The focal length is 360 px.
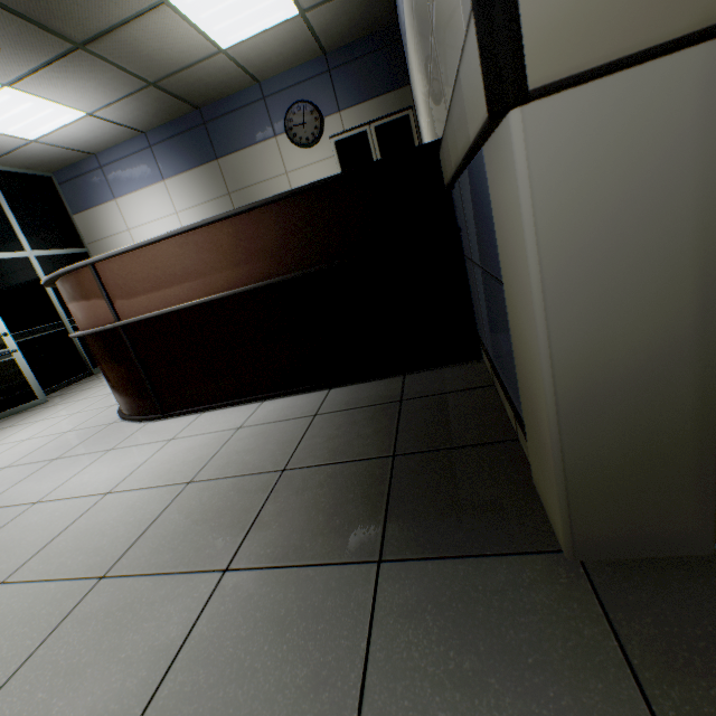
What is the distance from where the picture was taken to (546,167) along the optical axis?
60cm

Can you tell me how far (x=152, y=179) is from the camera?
5.76 m

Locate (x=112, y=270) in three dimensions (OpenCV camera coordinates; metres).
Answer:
(-1.63, -0.58, 2.37)

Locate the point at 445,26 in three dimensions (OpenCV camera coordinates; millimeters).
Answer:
(293, -1106, 1193)

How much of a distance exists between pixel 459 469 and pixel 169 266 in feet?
6.93

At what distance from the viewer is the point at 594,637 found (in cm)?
70

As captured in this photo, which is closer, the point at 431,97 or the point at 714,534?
the point at 714,534

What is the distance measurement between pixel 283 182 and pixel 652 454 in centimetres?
578

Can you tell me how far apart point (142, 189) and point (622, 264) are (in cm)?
706

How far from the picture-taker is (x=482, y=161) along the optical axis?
3.42 feet

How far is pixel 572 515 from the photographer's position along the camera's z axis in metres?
0.81

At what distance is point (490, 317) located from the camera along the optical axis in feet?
5.14

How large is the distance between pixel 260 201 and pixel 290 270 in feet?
1.32

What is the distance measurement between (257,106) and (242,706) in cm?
630

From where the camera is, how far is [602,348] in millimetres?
680

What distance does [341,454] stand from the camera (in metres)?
1.58

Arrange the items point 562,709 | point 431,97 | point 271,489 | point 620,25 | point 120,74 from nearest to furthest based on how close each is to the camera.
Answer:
1. point 620,25
2. point 562,709
3. point 271,489
4. point 431,97
5. point 120,74

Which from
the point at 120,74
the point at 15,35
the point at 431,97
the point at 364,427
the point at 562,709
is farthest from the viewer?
the point at 120,74

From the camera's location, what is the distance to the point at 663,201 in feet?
1.92

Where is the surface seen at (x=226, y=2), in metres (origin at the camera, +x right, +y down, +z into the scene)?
(-1.26, -3.39, 3.42)

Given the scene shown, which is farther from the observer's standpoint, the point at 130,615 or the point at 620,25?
the point at 130,615

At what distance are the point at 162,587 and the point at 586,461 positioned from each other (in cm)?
126

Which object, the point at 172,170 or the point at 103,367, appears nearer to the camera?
the point at 103,367
